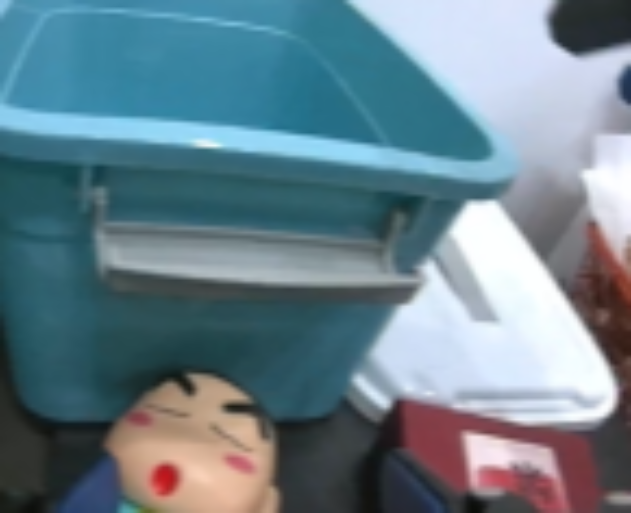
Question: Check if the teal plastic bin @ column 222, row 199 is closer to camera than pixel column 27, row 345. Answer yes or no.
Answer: Yes.

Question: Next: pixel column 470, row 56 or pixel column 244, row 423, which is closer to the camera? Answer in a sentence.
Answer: Pixel column 244, row 423 is closer.

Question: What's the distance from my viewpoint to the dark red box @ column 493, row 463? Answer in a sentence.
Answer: The camera is 0.245 meters from the dark red box @ column 493, row 463.

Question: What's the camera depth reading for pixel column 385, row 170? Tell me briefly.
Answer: About 0.174 meters.

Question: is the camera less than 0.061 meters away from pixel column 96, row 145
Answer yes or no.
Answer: No.

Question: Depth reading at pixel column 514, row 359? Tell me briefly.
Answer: Close to 0.342 meters.

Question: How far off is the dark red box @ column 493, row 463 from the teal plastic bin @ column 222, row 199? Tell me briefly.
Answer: roughly 0.164 meters

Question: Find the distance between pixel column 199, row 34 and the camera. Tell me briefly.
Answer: 0.386 meters, roughly.

